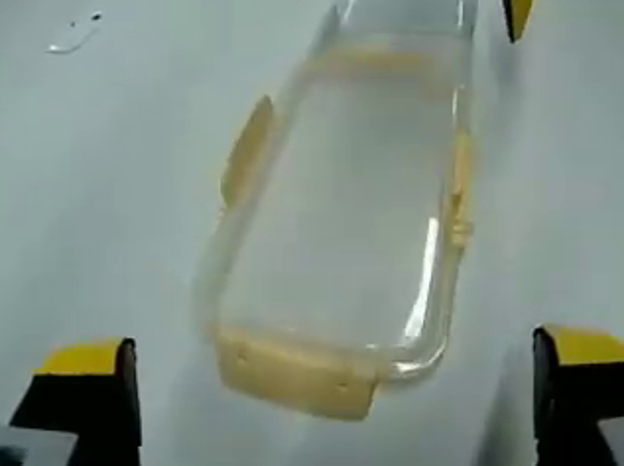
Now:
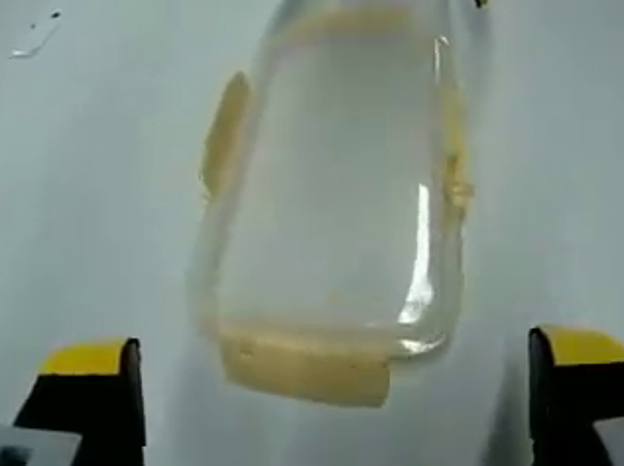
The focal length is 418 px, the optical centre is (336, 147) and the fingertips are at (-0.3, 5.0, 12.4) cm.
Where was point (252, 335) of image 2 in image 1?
[249, 341]
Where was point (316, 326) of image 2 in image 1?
[315, 341]
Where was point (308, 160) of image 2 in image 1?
[324, 184]
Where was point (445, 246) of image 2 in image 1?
[442, 279]
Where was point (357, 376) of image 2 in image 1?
[345, 393]
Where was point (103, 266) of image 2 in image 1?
[115, 263]
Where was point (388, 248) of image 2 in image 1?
[391, 275]
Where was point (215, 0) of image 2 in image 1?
[256, 21]
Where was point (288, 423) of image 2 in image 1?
[282, 435]
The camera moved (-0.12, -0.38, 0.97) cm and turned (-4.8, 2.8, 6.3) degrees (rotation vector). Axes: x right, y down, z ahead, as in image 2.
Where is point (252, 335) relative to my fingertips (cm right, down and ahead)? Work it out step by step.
Same point in image 1: (249, 341)
Lens distortion: too large to triangulate
Depth by eye ≈ 15.3 cm
Right of the camera ≈ -3.3 cm
Down from the camera ≈ 7.5 cm
From the fingertips = (right, down, depth) − fingertips = (-3.3, 7.5, 15.3) − (-0.3, 5.0, 12.4) = (-3.0, 2.5, 2.9) cm
Between the fingers? no
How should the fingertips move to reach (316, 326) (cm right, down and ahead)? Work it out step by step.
Same point in image 1: (315, 341)
Lens distortion: too large to triangulate
Depth by eye ≈ 15.3 cm
Right of the camera ≈ -0.8 cm
Down from the camera ≈ 7.0 cm
From the fingertips = (right, down, depth) − fingertips = (-0.8, 7.0, 15.3) − (-0.3, 5.0, 12.4) = (-0.5, 2.0, 2.9) cm
Between the fingers? no
